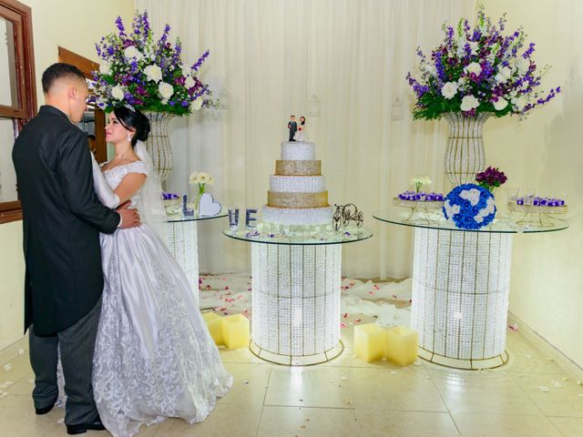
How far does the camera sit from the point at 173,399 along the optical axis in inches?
101

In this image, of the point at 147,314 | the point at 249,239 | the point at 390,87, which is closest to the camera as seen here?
the point at 147,314

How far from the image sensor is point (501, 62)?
10.1 feet

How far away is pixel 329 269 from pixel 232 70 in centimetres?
320

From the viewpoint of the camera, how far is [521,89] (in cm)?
313

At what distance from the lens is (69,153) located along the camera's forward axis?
2.23m

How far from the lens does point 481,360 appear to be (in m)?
3.33

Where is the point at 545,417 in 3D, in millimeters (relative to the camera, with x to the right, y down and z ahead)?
(1561, 1225, 2695)

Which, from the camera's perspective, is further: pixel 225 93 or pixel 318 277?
pixel 225 93

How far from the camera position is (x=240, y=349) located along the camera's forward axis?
3641mm

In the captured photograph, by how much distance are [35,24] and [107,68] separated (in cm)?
84

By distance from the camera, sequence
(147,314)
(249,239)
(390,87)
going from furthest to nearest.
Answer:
1. (390,87)
2. (249,239)
3. (147,314)

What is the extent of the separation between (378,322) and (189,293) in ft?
6.83

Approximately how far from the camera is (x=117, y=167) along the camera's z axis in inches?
104

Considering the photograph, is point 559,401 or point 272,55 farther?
point 272,55

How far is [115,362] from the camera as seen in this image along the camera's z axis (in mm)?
2498

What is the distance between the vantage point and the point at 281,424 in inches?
103

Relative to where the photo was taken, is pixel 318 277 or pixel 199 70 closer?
pixel 318 277

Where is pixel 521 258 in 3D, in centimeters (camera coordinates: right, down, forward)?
(215, 37, 409)

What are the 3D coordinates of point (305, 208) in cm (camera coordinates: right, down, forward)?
(11, -7, 330)

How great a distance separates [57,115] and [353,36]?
394 cm

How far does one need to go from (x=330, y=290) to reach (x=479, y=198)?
1.27 m

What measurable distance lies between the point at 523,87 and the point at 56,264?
10.6 ft
